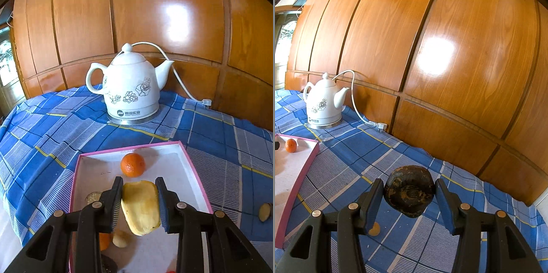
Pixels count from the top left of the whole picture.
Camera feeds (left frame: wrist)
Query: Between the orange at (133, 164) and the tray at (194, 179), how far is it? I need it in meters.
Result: 0.096 meters
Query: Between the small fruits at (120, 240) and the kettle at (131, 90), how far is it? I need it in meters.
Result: 0.272 meters
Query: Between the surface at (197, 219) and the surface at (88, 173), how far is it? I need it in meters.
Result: 0.200 meters
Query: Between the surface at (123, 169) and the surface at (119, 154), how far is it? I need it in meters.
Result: 0.040 meters
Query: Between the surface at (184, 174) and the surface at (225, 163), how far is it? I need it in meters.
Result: 0.103 meters
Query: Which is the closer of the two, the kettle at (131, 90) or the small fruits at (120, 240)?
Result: The small fruits
